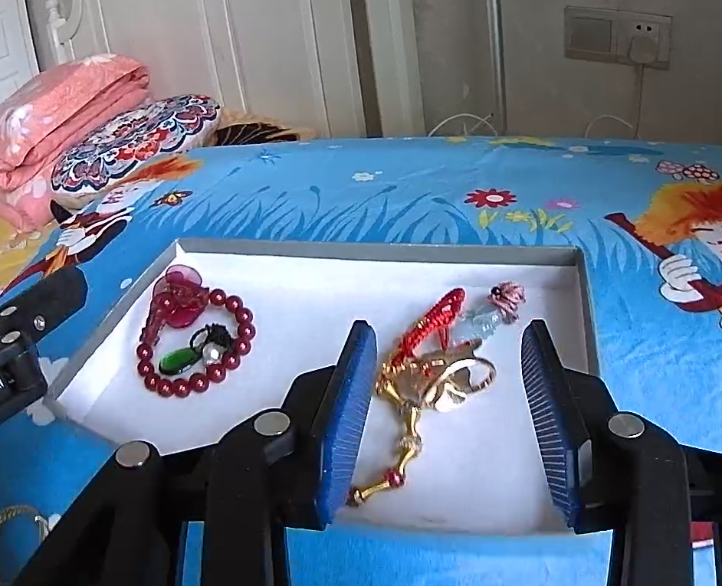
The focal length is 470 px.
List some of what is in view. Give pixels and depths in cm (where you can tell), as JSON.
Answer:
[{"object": "dark red bead bracelet", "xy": [192, 385]}, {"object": "shallow white box", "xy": [281, 321], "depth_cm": 30.2}, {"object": "red fabric flower", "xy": [182, 299], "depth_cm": 30.0}, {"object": "blue cloth", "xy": [675, 213], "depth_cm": 31.2}]

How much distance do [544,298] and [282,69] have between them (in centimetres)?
84.9

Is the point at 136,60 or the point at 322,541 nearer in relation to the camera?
the point at 322,541

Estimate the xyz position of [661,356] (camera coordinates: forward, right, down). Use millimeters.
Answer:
(222, 162, 41)

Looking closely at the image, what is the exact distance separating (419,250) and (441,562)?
18.3 centimetres

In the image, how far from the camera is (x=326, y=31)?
80.2 centimetres

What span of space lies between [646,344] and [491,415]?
100mm

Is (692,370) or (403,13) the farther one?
(403,13)

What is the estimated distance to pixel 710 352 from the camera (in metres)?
0.212

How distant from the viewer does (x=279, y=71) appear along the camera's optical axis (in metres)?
0.921

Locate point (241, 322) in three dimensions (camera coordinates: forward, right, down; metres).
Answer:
(0.297, -0.077, 0.020)

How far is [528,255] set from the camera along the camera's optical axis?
269 mm

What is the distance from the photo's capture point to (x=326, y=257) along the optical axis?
0.317 meters

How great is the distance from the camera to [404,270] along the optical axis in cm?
29.9

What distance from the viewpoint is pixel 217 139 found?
90.4 cm

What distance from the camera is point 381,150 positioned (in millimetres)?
482

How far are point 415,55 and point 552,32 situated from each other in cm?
24.8

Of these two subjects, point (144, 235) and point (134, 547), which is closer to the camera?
point (134, 547)
